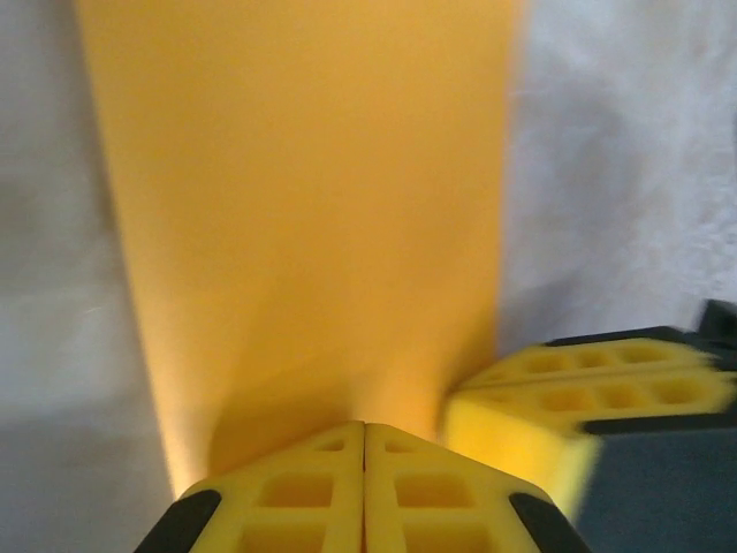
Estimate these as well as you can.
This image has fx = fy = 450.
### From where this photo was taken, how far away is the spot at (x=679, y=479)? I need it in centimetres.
8.8 centimetres.

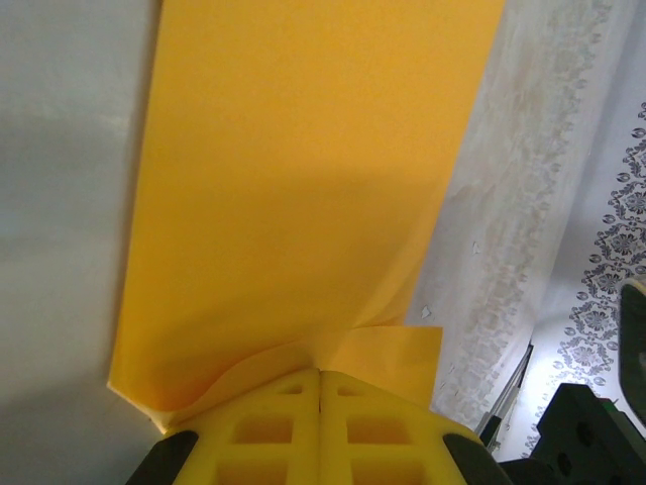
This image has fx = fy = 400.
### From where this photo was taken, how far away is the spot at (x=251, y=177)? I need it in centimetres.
6.4 centimetres.

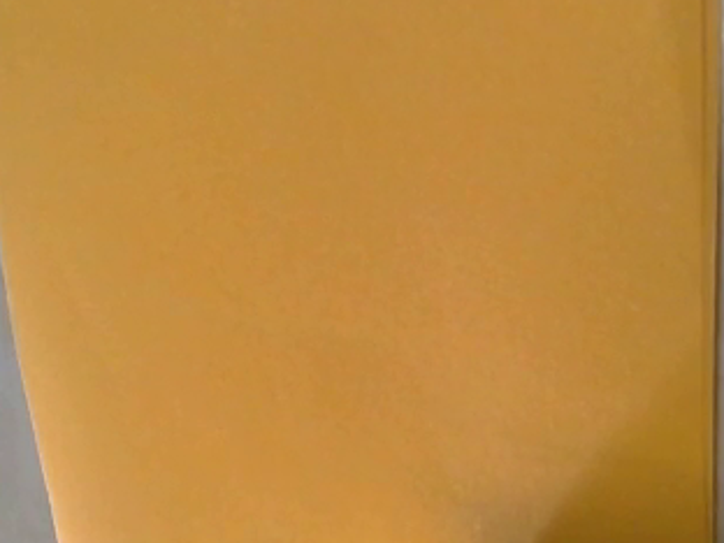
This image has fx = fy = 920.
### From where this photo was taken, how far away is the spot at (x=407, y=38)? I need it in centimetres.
8.0 centimetres.

